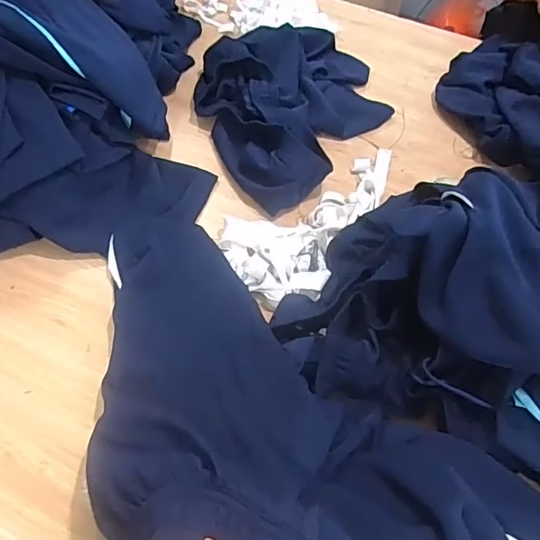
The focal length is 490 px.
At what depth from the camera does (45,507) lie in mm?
453

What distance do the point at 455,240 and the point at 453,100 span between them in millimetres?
464

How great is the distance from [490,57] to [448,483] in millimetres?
717

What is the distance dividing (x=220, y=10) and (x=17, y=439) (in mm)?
876

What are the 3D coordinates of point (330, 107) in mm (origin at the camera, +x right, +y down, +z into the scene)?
(96, -259, 787)

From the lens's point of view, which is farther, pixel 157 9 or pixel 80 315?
pixel 157 9

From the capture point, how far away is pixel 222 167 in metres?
0.741

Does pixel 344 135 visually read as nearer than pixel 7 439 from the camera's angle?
No

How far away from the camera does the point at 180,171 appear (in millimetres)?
722

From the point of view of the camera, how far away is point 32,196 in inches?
24.15

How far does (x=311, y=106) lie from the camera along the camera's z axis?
786 millimetres

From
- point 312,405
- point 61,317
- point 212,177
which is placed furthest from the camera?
point 212,177

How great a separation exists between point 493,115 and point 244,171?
41.3cm

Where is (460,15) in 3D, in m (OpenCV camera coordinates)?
(0.669, -0.893, 1.734)

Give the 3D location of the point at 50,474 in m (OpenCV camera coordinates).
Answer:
(-0.209, 0.194, 0.469)

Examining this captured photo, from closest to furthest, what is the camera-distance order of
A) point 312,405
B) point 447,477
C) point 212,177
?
point 447,477 < point 312,405 < point 212,177

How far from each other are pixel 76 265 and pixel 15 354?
0.428ft

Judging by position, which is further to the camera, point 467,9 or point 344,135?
point 467,9

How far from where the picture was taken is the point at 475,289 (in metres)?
0.475

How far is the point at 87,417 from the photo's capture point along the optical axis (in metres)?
0.502

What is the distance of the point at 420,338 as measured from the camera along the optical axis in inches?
21.15

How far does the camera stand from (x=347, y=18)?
1025 mm

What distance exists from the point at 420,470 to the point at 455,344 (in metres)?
0.125
